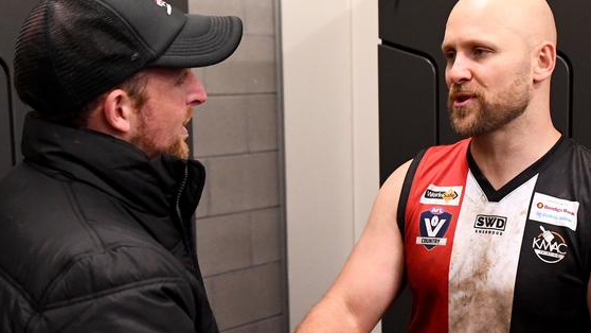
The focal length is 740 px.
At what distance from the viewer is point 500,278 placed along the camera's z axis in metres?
1.53

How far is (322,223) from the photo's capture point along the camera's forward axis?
2.98 m

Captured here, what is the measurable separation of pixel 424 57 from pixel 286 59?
2.79ft

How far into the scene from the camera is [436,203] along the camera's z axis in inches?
65.4

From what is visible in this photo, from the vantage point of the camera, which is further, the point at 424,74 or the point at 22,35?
the point at 424,74

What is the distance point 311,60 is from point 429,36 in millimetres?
828

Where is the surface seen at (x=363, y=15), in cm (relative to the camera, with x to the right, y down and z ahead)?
(26, -56, 277)

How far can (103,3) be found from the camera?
111cm

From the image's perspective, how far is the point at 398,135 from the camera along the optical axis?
7.37 ft

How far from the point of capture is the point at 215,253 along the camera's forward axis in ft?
9.27

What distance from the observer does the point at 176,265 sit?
1.06 metres

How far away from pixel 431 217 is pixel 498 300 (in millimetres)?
231

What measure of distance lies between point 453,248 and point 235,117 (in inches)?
55.0

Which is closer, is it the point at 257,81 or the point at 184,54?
the point at 184,54

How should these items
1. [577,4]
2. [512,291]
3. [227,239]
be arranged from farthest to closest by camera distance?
[227,239] > [577,4] > [512,291]

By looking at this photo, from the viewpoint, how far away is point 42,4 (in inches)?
44.2

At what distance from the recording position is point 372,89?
2791 millimetres

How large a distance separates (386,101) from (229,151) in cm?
78

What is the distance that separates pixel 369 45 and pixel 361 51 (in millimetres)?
48

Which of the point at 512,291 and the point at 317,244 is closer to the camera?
the point at 512,291

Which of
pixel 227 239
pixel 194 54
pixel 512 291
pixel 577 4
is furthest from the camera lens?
pixel 227 239

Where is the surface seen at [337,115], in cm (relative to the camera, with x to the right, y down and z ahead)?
(17, -20, 293)

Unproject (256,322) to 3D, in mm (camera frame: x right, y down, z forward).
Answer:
(-155, 627, 2988)
